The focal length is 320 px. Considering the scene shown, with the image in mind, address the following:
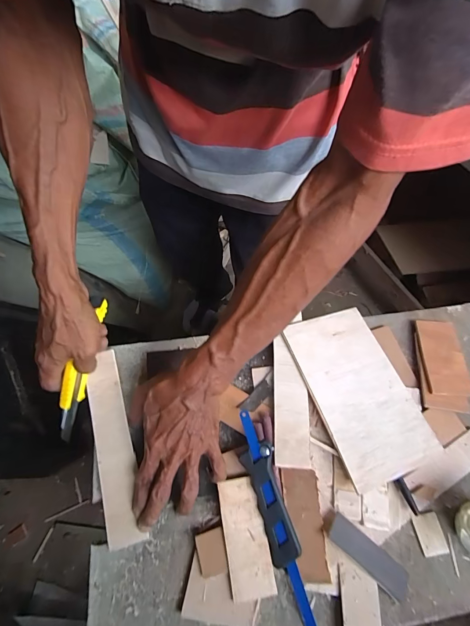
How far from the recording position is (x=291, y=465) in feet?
1.222

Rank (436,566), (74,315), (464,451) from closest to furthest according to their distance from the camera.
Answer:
(74,315), (436,566), (464,451)

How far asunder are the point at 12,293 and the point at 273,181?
27.09 inches

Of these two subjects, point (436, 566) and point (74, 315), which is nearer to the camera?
point (74, 315)

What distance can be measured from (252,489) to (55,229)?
34.3 cm

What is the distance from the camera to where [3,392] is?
0.635 meters

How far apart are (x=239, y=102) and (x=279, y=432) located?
363mm

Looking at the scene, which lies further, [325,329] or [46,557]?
[46,557]

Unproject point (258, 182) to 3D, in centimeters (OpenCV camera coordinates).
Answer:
(3.1, -17.8, 44.3)

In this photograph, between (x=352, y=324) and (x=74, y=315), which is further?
(x=352, y=324)

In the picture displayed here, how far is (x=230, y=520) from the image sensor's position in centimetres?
35.4

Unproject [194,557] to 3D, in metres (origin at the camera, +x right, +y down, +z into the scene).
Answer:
(-0.043, 0.261, 0.346)

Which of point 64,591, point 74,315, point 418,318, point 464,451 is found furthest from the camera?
point 64,591

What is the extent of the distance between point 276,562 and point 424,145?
0.400 metres

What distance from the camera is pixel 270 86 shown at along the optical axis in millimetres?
318

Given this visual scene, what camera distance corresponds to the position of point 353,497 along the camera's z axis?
37.1cm

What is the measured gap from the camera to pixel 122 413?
389mm

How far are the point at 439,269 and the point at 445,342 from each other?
85.9 centimetres

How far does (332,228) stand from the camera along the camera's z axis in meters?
0.245

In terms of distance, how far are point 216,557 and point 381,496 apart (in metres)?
0.196

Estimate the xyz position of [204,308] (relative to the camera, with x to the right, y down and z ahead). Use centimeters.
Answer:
(-10.0, -1.3, 104.3)

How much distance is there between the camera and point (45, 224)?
30.1 centimetres

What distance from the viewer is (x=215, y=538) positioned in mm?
349
